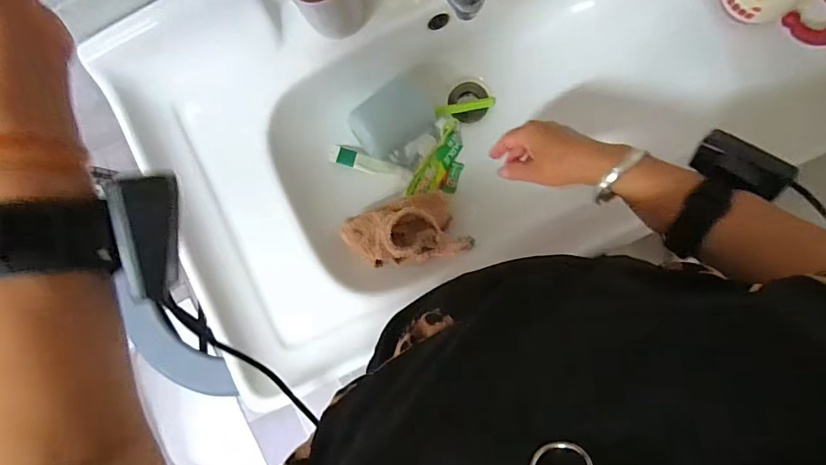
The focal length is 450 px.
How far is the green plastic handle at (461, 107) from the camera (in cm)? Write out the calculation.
Opposite edges: (435, 112), (495, 102)
Real span ≈ 8.9 cm
Span in the image = √((495 - 435)² + (112 - 102)²) = 61 px
Depth = focal length · real span / span in the image = 450 · 8.9 / 61 = 65.7 cm
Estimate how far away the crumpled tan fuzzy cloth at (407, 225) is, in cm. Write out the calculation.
Opposite edges: (342, 238), (451, 212)
Real span ≈ 14.3 cm
Span in the image = √((451 - 342)² + (238 - 212)²) = 112 px
Depth = focal length · real span / span in the image = 450 · 14.3 / 112 = 57.5 cm
